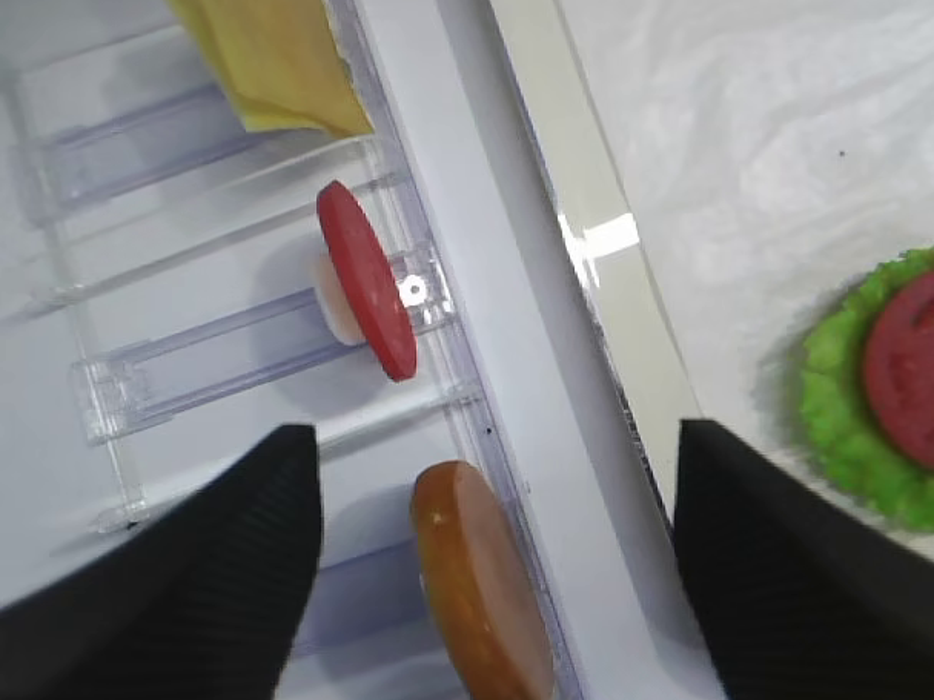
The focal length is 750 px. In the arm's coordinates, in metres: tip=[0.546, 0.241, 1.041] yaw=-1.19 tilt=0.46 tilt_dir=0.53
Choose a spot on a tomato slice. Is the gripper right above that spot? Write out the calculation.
Tomato slice: at (924, 352)
Going straight down, the gripper lands at: (529, 401)
Offset right in the image: about 0.157 m
Offset up in the image: about 0.020 m
Image right, in the arm's axes = (cos(yaw), sin(yaw)) = (cos(-1.19), sin(-1.19)) = (0.372, -0.928)
Image up, in the arm's axes = (-sin(yaw), cos(yaw)) = (0.928, 0.372)
Move = offset right * image right + offset up * image up = 0.157 * (0.372, -0.928) + 0.020 * (0.928, 0.372) = (0.077, -0.138) m
Goal = tip + move = (0.546, 0.241) + (0.077, -0.138) = (0.623, 0.103) m
Length of the move = sqrt(0.077^2 + (-0.138)^2) = 0.158 m
Lined up (within 0.02 m)? 0.158 >= 0.02, so no
